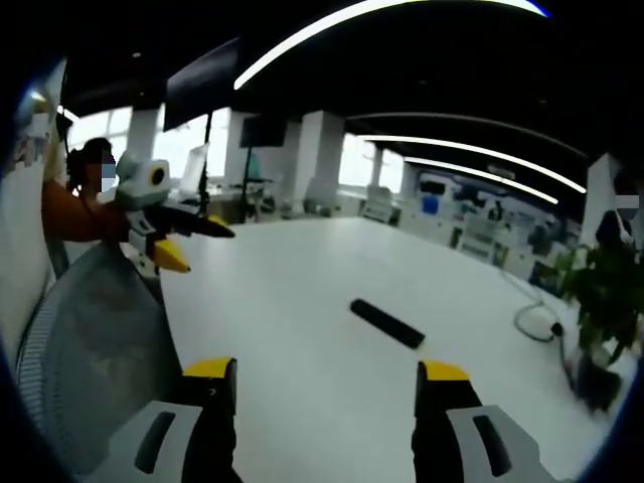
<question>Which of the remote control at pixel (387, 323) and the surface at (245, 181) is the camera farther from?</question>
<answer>the surface at (245, 181)</answer>
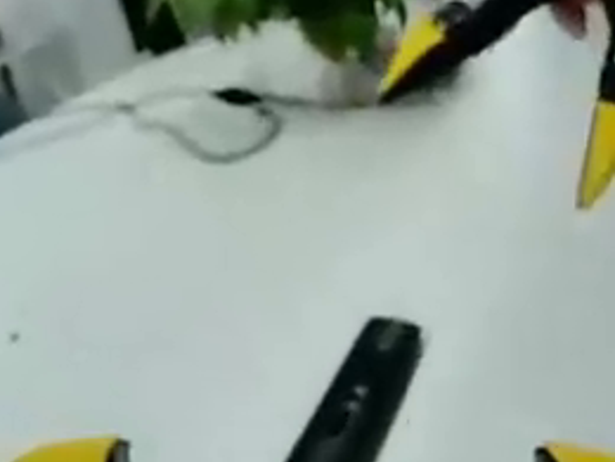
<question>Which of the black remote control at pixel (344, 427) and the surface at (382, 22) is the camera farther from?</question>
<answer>the surface at (382, 22)</answer>
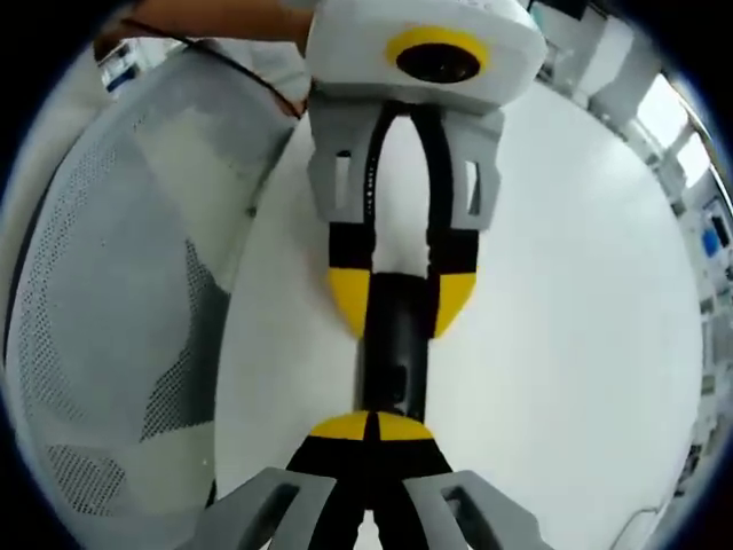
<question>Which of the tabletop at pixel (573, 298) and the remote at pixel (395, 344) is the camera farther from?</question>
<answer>the tabletop</answer>
